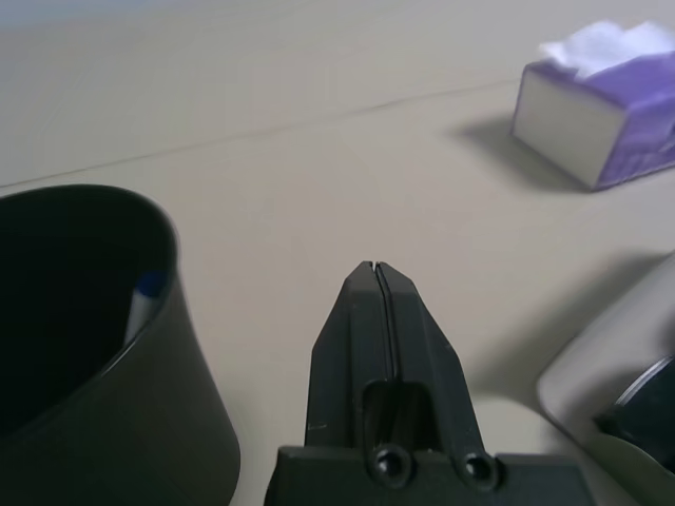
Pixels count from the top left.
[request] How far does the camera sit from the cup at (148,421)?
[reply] In this image, the depth of the cup at (148,421) is roughly 0.10 meters.
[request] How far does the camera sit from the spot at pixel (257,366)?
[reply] In this image, the depth of the spot at pixel (257,366) is roughly 0.21 meters.
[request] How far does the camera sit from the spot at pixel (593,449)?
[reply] In this image, the depth of the spot at pixel (593,449) is roughly 0.17 meters.
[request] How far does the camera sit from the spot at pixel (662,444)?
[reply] In this image, the depth of the spot at pixel (662,444) is roughly 0.15 meters.
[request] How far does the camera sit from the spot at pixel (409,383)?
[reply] In this image, the depth of the spot at pixel (409,383) is roughly 0.08 meters.
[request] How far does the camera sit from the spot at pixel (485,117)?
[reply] In this image, the depth of the spot at pixel (485,117) is roughly 0.39 meters.
